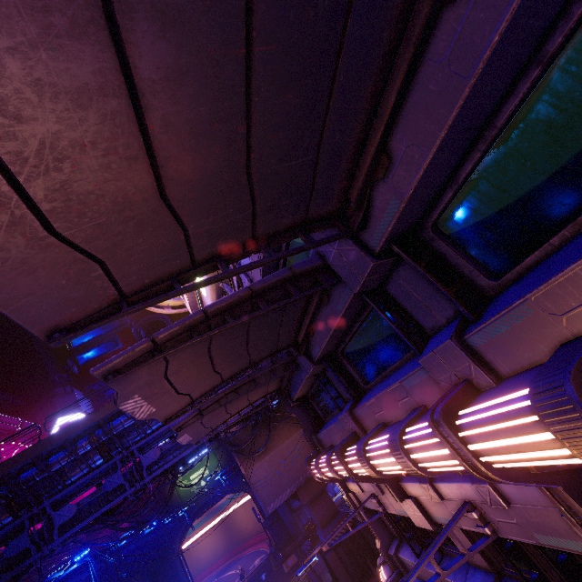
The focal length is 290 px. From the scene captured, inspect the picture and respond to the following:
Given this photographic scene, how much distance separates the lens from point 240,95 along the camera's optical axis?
7.78ft

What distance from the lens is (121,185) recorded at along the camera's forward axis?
234 cm

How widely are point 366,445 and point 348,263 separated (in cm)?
422

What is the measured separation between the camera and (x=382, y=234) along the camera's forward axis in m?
4.27

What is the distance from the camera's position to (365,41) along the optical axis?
102 inches

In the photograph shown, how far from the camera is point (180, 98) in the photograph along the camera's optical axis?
84.0 inches

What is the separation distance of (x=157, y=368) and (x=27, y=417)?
63.9 m

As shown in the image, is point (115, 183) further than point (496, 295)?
No

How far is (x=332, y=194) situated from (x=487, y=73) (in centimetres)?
196

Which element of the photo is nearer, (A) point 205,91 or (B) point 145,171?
(A) point 205,91

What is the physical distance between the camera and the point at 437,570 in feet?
16.0

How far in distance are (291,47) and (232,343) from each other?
16.7 ft

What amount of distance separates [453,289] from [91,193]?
4.25m

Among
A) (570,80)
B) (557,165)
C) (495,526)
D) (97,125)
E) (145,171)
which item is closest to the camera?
(97,125)

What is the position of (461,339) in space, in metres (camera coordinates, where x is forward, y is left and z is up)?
(3.95, -2.32, -0.66)

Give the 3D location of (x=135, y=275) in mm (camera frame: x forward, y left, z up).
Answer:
(3146, 1676, 162)

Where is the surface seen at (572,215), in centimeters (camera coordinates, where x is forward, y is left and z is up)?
(300, -290, 78)

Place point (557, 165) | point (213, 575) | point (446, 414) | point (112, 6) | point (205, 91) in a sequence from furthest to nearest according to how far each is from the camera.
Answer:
point (213, 575) > point (446, 414) > point (557, 165) > point (205, 91) > point (112, 6)

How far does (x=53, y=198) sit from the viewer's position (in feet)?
6.89

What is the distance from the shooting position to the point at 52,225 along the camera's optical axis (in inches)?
88.2

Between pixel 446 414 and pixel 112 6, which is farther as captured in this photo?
pixel 446 414

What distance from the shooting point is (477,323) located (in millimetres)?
3758

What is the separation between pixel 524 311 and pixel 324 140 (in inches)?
112
